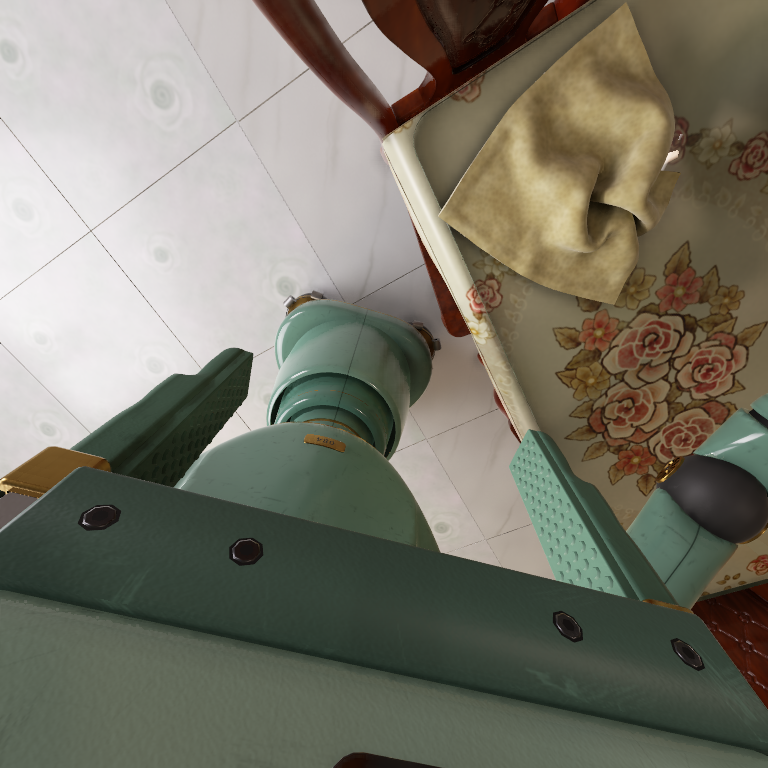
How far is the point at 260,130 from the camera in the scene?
108.3 cm

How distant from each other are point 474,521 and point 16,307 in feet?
6.333

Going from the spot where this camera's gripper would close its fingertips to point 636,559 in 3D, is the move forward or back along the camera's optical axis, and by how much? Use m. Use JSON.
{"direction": "back", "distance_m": 0.055}

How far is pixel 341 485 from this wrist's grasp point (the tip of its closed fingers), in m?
0.350

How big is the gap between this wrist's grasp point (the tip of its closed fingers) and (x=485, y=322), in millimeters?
389

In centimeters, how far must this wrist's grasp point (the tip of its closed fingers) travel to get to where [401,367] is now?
82.4

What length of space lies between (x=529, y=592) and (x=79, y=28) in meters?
1.588

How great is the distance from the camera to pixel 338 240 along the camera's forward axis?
3.933ft

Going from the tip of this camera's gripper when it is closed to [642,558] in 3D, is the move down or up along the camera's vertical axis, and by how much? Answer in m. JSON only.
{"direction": "down", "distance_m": 0.034}

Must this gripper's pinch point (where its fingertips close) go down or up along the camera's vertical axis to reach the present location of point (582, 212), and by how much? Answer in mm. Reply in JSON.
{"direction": "up", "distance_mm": 195}

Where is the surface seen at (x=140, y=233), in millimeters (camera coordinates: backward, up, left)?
(-1215, 482, 779)

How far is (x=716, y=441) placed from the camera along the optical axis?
0.397 metres

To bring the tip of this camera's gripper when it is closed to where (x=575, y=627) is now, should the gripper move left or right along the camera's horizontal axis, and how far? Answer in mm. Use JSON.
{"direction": "right", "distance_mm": 28}

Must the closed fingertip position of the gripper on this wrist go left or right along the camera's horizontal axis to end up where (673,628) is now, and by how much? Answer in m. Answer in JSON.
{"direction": "right", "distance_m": 0.047}

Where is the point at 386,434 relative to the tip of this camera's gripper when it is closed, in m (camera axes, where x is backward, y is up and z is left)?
(-0.670, -0.098, -0.004)

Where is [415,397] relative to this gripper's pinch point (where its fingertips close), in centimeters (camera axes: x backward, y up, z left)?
(-98.0, -2.9, -9.2)

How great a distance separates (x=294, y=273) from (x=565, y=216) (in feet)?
3.217

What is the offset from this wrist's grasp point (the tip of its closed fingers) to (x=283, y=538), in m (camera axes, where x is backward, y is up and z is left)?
(0.094, -0.012, 0.017)

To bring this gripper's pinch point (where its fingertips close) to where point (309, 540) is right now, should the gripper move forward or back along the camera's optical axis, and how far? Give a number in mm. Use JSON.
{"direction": "back", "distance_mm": 93}

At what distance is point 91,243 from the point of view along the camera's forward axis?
1235 millimetres
